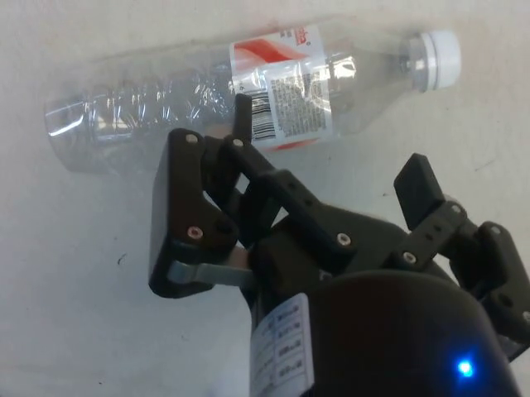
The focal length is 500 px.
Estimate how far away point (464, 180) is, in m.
0.388
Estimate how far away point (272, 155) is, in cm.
36.3
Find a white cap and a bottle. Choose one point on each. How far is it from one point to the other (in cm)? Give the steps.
White cap: at (442, 45), depth ≈ 27.0 cm
Bottle: at (319, 80), depth ≈ 25.8 cm
Offset in the image plane ≈ 7.0 cm
Depth offset = 27.0 - 25.8 = 1.2 cm
Straight-line distance = sqrt(offset in the image plane^2 + depth offset^2) = sqrt(7.0^2 + 1.2^2) = 7.1 cm
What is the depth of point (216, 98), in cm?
26.8
